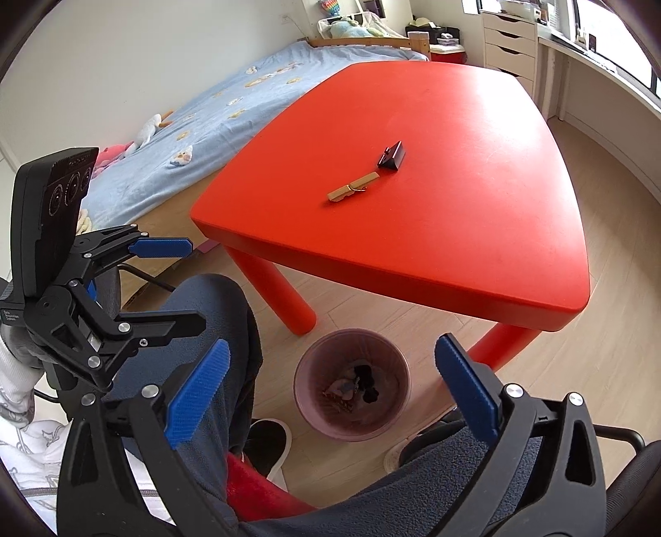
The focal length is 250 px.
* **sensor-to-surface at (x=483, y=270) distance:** 0.184 m
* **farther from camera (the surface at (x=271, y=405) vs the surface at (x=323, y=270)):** the surface at (x=271, y=405)
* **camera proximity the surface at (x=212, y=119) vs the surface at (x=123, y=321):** the surface at (x=123, y=321)
